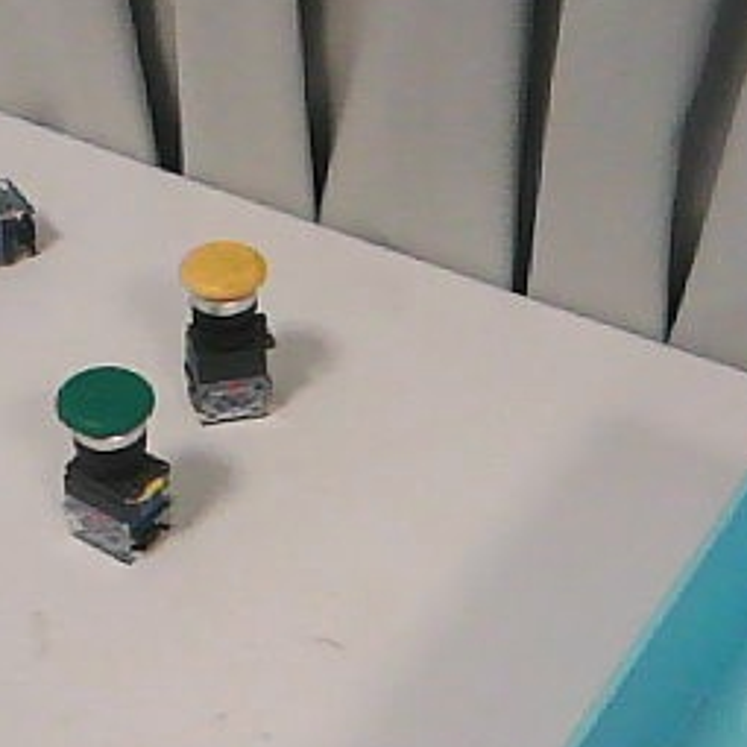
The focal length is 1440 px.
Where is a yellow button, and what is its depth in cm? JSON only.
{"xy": [224, 270], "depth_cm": 62.0}
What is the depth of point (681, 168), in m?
0.654
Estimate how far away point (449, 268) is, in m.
0.759
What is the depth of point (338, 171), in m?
0.757
